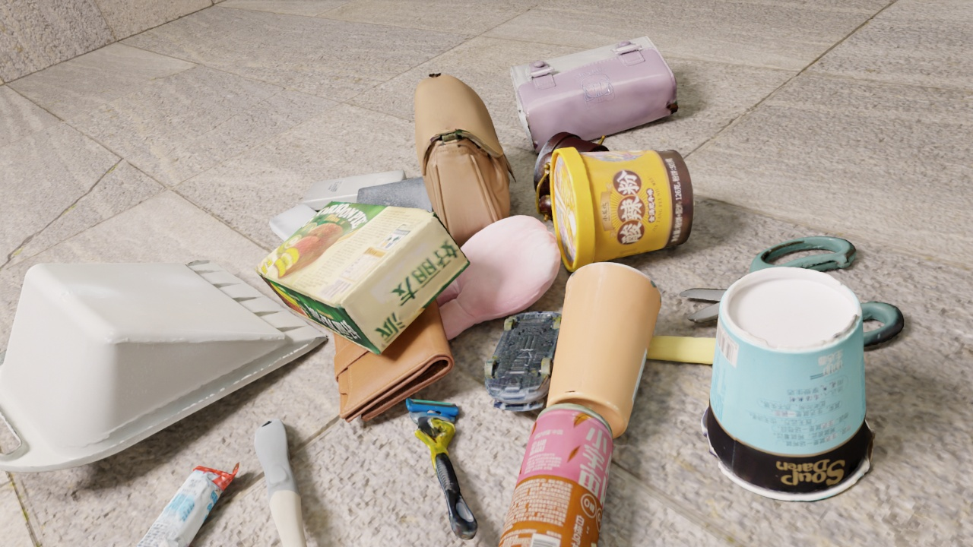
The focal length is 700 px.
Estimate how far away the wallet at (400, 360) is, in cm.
61.2
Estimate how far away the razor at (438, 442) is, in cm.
50.7
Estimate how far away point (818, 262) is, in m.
0.565
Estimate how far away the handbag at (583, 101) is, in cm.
93.1
